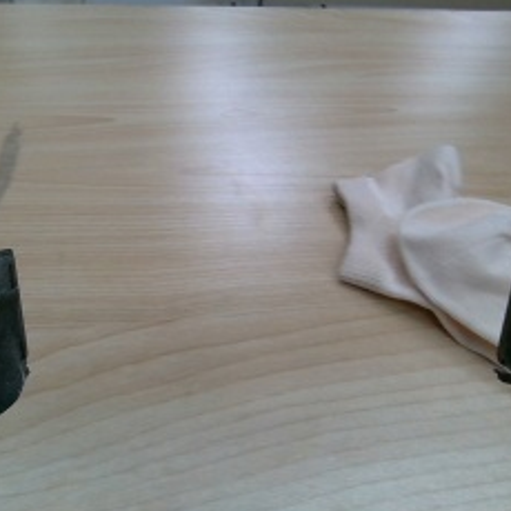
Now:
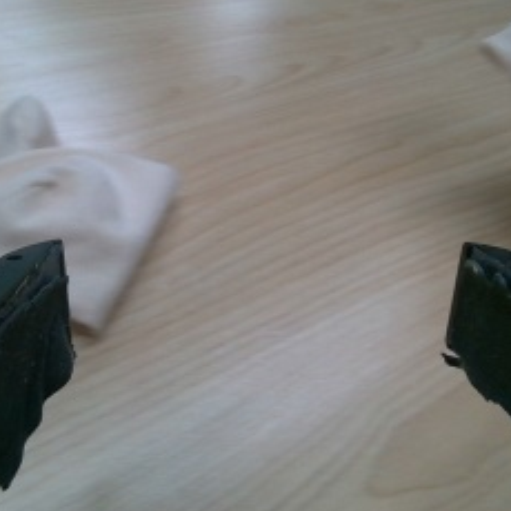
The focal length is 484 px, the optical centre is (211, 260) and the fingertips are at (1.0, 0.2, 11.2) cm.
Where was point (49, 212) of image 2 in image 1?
[507, 263]
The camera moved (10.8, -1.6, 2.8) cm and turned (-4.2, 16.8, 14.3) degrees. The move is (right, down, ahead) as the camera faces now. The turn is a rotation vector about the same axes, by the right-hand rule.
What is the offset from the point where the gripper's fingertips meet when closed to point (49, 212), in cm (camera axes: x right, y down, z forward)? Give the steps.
In image 1: (507, 263)
Lens distortion: small
Corrected for the turn = (507, 263) rotated by (4.2, -16.8, -14.3) degrees = (329, 181)
Parallax in x = 329 - 49 = 280 px
Pixels from centre = 329 - 211 = 118 px
Depth = (focal length * move right - pixels from centre * move ahead) / parallax = (484 * 10.8 - 118 * 2.8) / 280 = (5227.2 - 330.4) / 280 = 4896.8 / 280 = 17.5 cm
Right of the camera = (x - centre x) * depth / focal length = (49 - 211) * 17.5 / 484 = -5.9 cm
Down from the camera = (y - centre y) * depth / focal length = (212 - 260) * 17.5 / 484 = -1.7 cm
From the fingertips = (right, down, depth) - fingertips = (-5.9, -1.7, 17.5) - (1.0, 0.2, 11.2) = (-6.9, -1.9, 6.3) cm
Between the fingers? no
